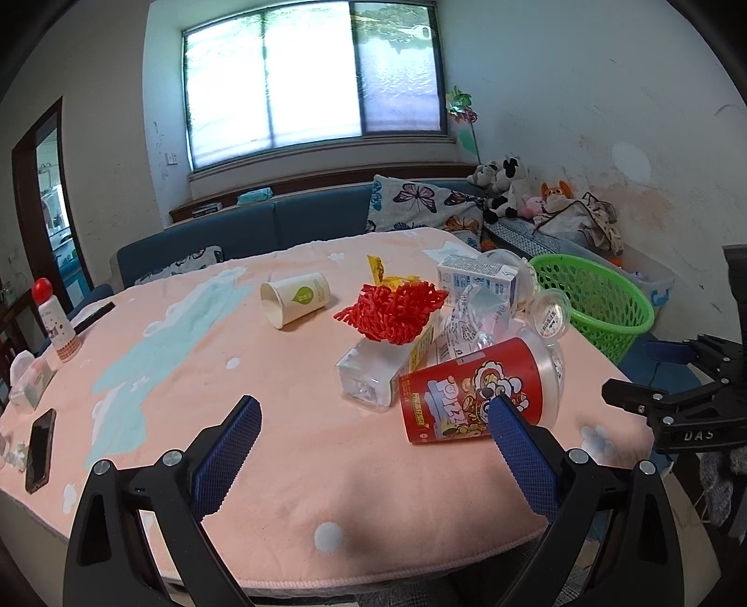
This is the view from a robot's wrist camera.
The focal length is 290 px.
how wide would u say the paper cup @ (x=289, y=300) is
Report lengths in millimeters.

~54 mm

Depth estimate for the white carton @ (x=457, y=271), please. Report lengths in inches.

~14.1 in

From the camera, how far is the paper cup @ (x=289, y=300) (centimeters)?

~35.7 cm

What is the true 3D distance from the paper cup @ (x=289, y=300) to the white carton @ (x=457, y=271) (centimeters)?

~22.0 cm

